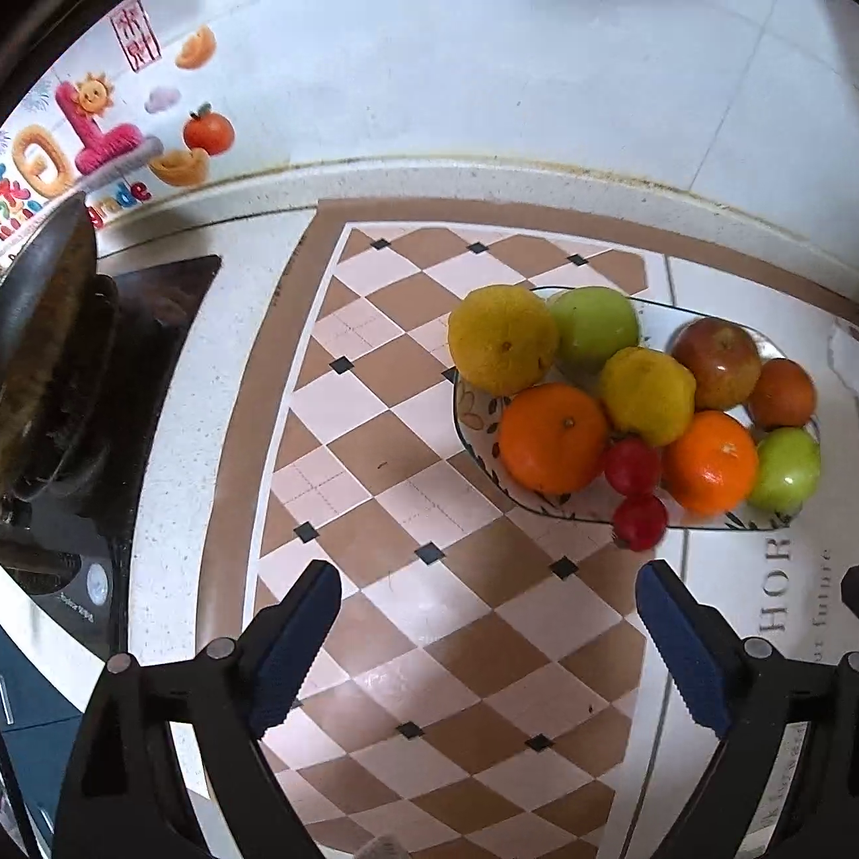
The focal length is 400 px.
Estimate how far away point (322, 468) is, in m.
0.26
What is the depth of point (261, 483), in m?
0.25
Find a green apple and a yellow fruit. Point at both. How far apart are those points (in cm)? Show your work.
Green apple: at (788, 454), depth ≈ 20.2 cm
Yellow fruit: at (502, 329), depth ≈ 19.5 cm
Offset across the image ≈ 19.2 cm
Depth offset = 20.2 - 19.5 = 0.7 cm
Total distance = √(offset across the image² + depth offset²) = √(19.2² + 0.7²) = 19.2 cm
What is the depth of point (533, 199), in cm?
31.1
